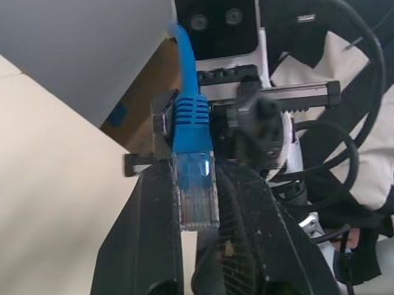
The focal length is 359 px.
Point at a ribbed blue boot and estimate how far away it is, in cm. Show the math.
Pixel: (192, 121)
Endpoints: (172, 128), (208, 125)
Apparent span = √((208 - 172)² + (128 - 125)²) = 36 px
True span ≈ 1.1 cm
Distance = focal length · true span / apparent span = 359 · 1.1 / 36 = 11.0 cm
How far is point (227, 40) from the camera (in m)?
0.189
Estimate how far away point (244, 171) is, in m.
0.088
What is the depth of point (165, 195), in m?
0.076
